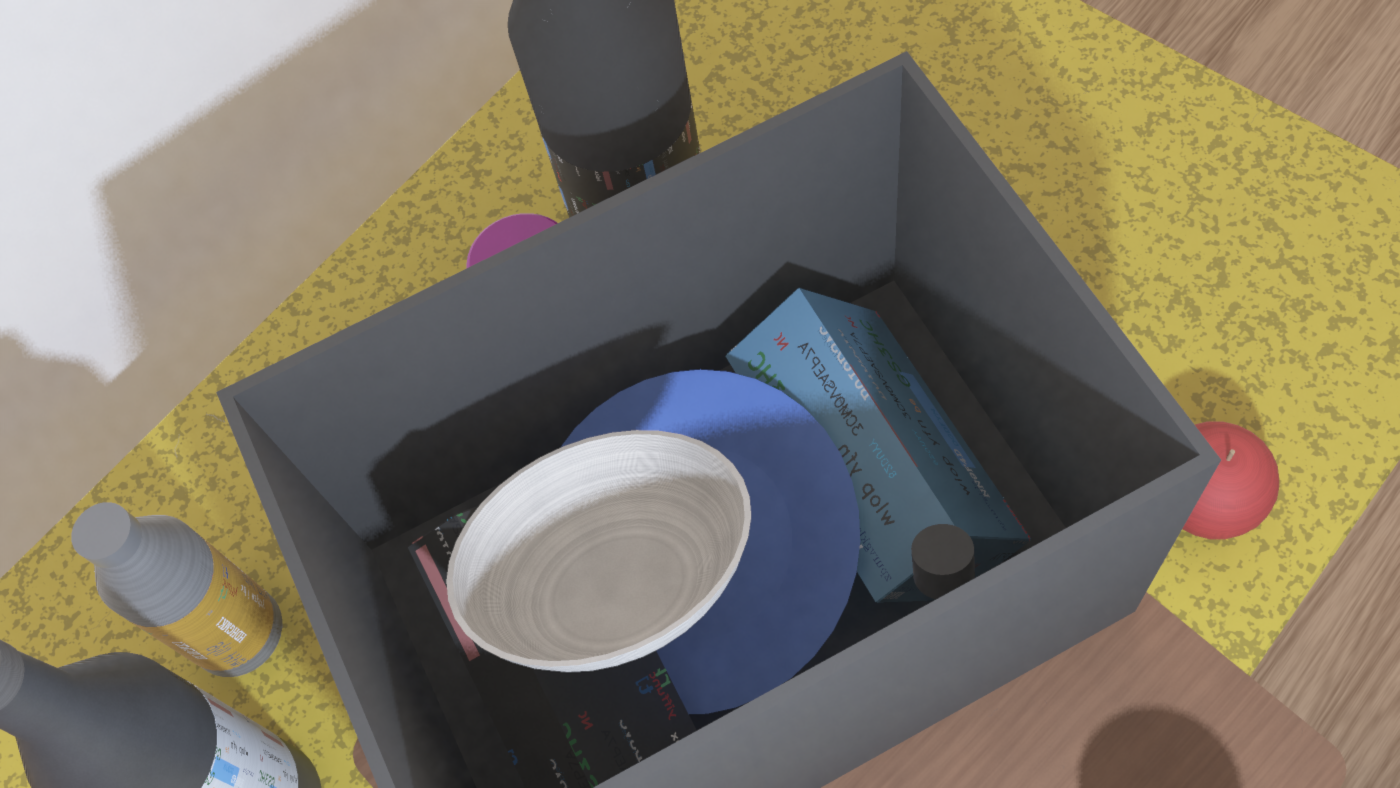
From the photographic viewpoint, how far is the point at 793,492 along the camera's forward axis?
79.6cm

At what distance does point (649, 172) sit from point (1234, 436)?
0.355 meters

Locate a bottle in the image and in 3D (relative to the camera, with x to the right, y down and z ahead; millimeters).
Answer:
(178, 589), at (-270, 101, 752)

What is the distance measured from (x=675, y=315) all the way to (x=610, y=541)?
16.4 centimetres

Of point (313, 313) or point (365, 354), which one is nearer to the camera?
point (365, 354)

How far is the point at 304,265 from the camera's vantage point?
1139 mm

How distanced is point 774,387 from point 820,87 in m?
0.286

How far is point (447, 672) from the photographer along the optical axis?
0.845 metres

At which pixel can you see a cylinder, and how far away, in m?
(942, 559), 0.711 m

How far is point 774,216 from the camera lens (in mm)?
793

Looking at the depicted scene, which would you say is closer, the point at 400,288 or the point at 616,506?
the point at 616,506

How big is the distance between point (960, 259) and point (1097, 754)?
280 millimetres

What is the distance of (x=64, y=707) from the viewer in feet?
1.963

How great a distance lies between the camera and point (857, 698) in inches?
26.06

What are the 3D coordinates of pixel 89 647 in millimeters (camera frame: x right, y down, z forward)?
(-369, 153, 878)

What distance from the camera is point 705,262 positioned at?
2.615 feet

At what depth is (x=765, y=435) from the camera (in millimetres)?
804

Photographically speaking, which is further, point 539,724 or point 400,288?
point 400,288

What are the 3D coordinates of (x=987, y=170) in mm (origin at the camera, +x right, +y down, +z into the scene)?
(139, -108, 701)
